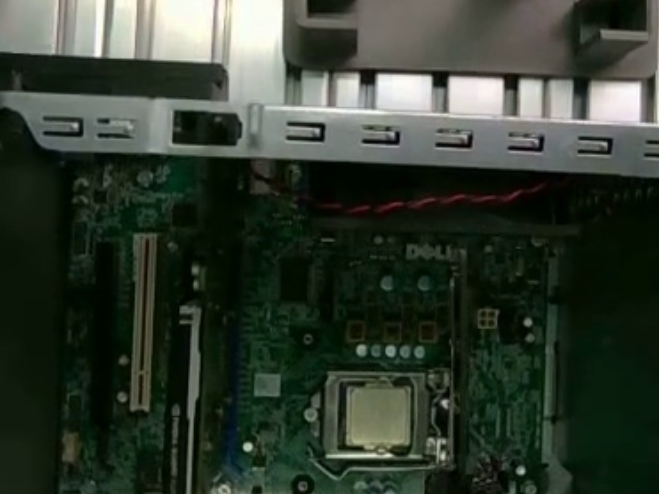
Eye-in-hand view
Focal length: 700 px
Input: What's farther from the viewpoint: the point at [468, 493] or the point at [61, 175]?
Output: the point at [61, 175]
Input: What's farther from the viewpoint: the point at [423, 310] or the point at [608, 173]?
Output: the point at [423, 310]
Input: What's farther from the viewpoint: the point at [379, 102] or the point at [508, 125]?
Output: the point at [379, 102]
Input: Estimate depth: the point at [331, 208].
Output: 224mm
